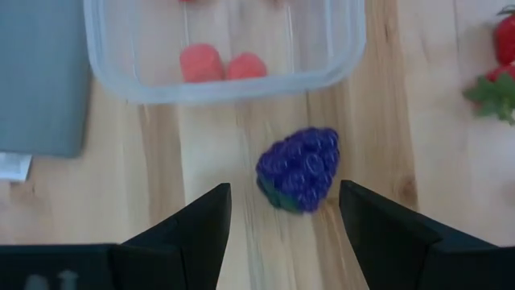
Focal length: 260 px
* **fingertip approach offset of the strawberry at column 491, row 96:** 9 centimeters
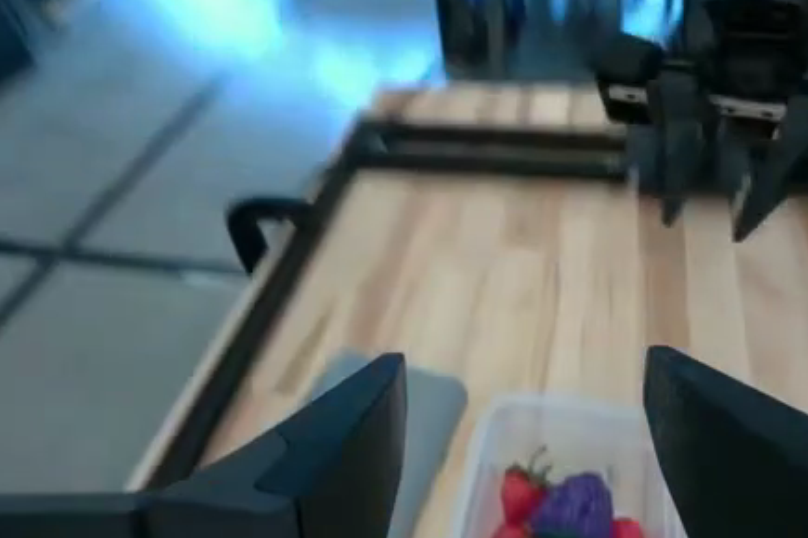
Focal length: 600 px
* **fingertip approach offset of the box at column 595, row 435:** 28 centimeters
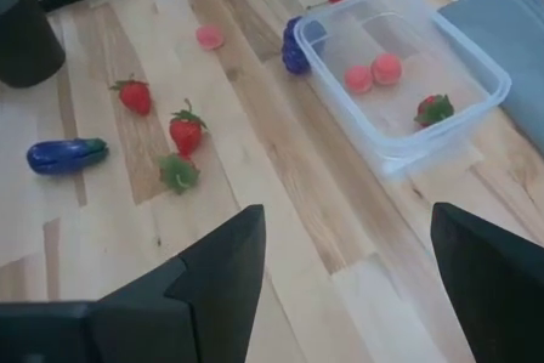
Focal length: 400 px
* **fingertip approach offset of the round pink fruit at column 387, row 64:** 32 centimeters
